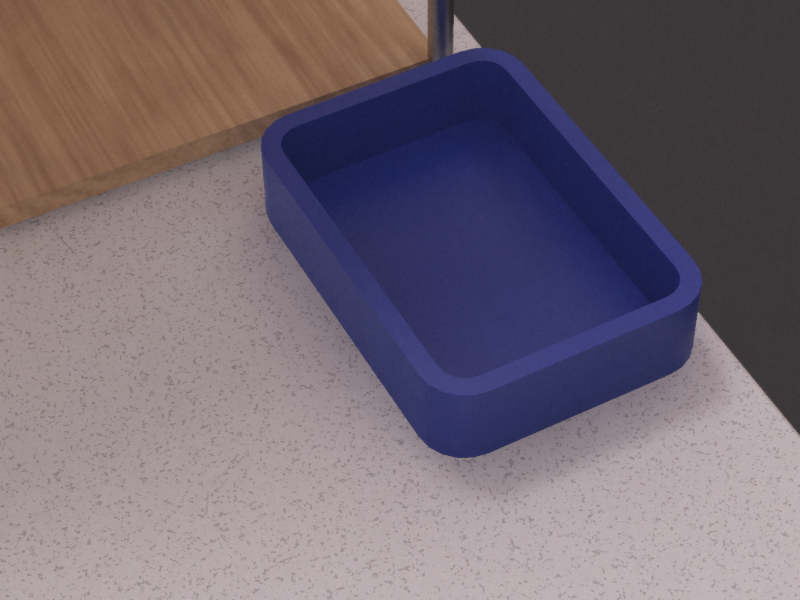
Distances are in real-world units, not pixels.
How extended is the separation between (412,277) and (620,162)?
0.999 metres

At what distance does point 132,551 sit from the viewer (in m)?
0.658

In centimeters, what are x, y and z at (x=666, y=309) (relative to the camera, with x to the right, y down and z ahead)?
(8.6, 0.3, 68.1)

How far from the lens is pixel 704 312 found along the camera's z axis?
159.9 centimetres

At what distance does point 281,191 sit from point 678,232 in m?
0.964

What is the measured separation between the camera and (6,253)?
745 millimetres

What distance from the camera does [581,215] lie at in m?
0.747

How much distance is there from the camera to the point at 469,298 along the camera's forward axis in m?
0.724

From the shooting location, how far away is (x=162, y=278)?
73.6 centimetres

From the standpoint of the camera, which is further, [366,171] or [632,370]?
[366,171]

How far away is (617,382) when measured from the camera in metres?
0.692

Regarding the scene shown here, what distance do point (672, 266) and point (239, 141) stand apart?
6.86 inches

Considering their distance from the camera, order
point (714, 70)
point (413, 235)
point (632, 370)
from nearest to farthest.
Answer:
point (632, 370) < point (413, 235) < point (714, 70)

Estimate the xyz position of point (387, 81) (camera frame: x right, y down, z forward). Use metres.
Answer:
(-0.004, -0.078, 0.756)

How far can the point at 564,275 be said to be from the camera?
73.1cm

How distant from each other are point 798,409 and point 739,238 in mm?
173

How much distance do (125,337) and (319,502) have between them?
3.82 inches

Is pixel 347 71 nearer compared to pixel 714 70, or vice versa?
pixel 347 71

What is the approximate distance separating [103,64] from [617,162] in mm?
960

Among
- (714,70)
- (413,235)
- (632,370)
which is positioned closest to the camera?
(632,370)

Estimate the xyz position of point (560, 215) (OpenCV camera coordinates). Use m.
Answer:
(0.057, -0.030, 0.750)

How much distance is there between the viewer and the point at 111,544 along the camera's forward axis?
66.0 cm
